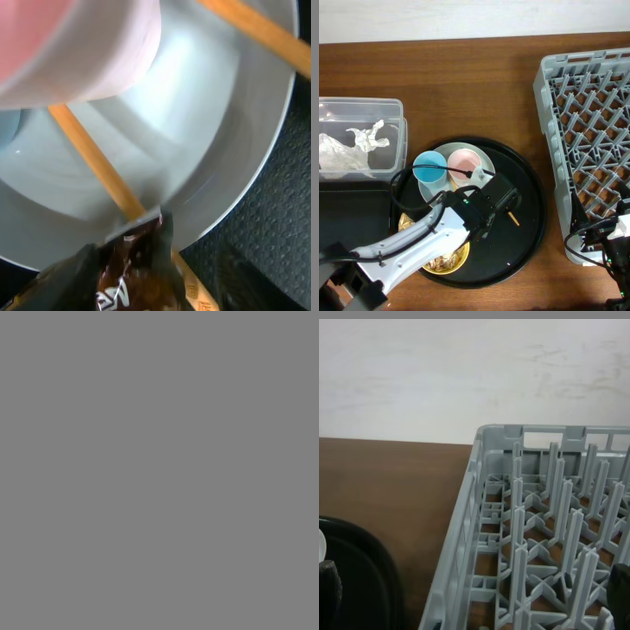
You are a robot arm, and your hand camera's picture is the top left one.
Query: how far is the shiny gold-brown candy wrapper @ (133, 275) away from the gripper tips
A rough figure will do.
Result: 1 centimeter
